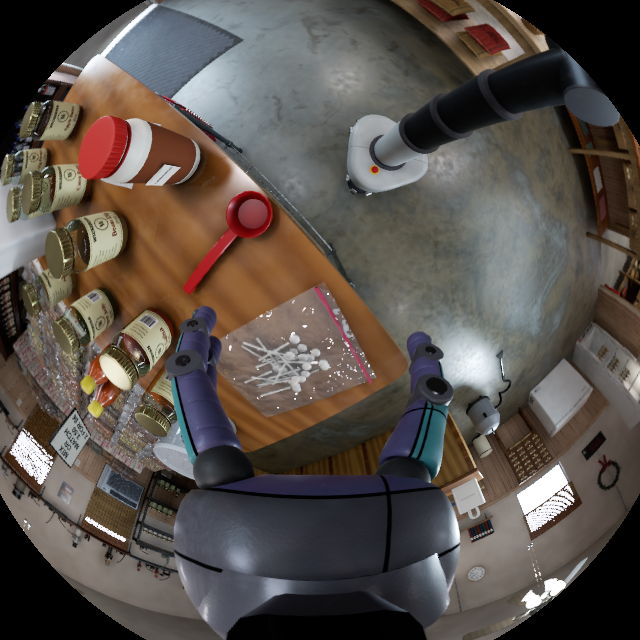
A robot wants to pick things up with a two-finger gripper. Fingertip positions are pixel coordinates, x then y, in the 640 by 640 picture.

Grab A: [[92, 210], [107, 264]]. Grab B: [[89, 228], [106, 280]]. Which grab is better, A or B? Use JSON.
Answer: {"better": "A", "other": "blocked"}

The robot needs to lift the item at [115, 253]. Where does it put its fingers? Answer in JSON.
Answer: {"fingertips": [[98, 207], [108, 264]]}

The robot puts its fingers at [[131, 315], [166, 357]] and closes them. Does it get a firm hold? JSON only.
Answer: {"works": true}

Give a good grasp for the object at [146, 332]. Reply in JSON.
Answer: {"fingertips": [[135, 314], [167, 356]]}

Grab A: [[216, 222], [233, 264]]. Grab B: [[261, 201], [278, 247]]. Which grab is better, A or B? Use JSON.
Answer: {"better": "A", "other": "finger_hits_object"}

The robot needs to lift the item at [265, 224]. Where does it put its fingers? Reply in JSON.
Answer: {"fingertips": [[210, 237], [234, 255]]}

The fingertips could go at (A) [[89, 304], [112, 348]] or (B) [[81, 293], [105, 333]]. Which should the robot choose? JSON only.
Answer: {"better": "B", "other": "finger_hits_object"}

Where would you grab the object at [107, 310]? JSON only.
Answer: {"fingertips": [[83, 289], [107, 332]]}

